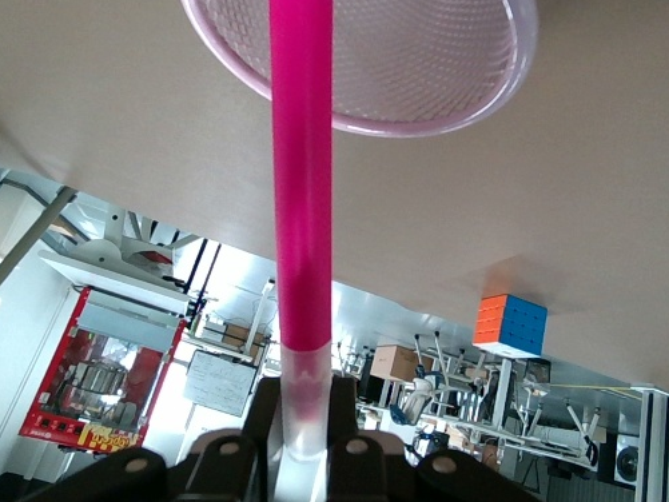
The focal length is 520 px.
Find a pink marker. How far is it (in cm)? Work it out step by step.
Pixel: (303, 152)
Opposite edges: (275, 214), (330, 214)
Size in the image = 330 - 275 = 55 px
True size ≈ 1.3 cm
Distance from the camera = focal length × true size / size in the image = 520 × 1.3 / 55 = 12.3 cm
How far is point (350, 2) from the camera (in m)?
0.180
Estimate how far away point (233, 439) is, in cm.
11.9
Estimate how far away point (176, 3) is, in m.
0.283
